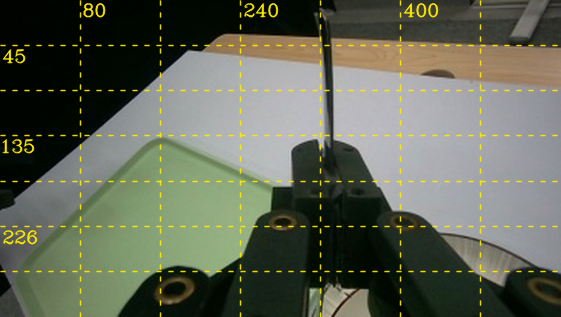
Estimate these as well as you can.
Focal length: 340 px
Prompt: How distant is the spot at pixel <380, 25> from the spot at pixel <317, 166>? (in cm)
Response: about 185.0 cm

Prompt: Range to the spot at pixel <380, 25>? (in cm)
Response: about 172.7 cm

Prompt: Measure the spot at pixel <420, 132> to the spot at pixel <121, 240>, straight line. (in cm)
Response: about 38.6 cm

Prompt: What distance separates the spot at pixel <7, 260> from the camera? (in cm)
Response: about 50.1 cm

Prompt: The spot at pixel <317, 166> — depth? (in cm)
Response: about 9.5 cm

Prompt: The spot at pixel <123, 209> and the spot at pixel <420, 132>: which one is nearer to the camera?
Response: the spot at pixel <420, 132>

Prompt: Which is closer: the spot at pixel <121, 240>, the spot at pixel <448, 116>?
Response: the spot at pixel <448, 116>

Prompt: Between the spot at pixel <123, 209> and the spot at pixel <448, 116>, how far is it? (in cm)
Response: about 43.4 cm

